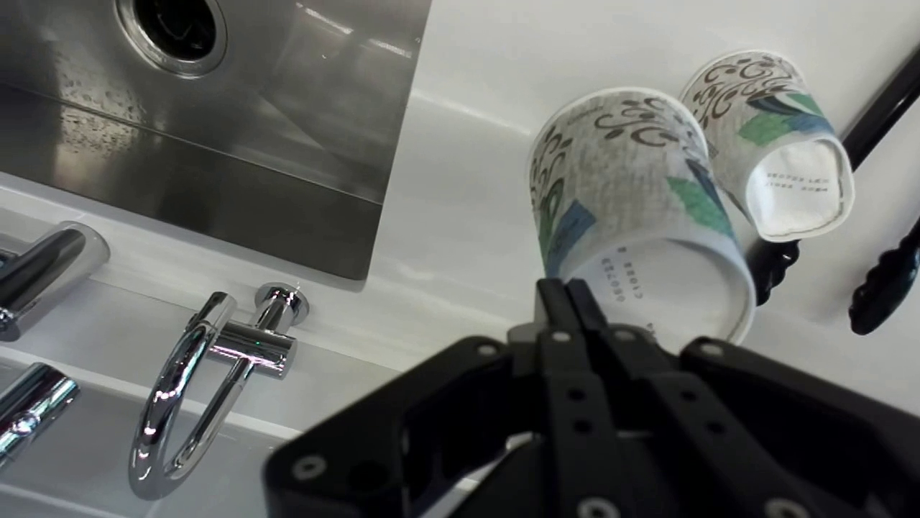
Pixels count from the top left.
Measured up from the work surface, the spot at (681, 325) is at 9.3 inches.
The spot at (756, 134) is 3.7 inches above the work surface.
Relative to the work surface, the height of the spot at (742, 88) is 1.8 inches.
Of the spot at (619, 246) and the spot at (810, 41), the spot at (619, 246) is higher.
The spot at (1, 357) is 4.2 inches above the work surface.
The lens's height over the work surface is 15.1 inches.
